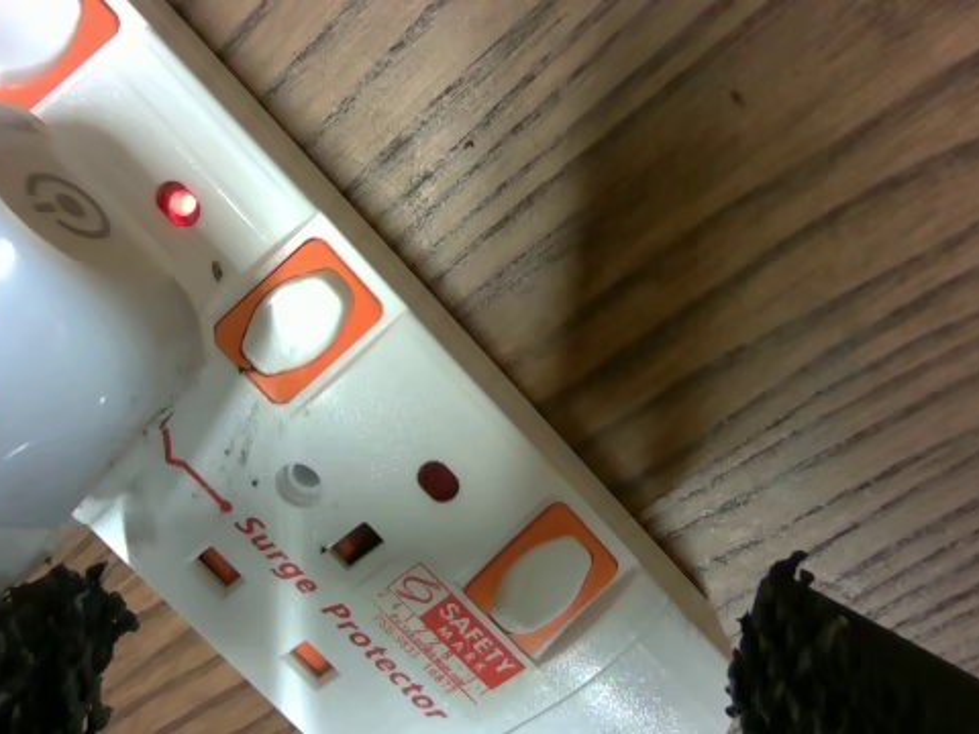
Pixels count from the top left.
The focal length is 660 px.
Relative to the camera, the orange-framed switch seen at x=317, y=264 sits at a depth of 10 cm.
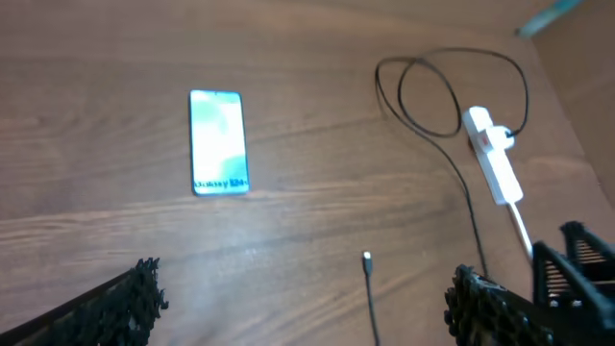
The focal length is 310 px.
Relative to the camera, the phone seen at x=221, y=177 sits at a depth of 42 cm.
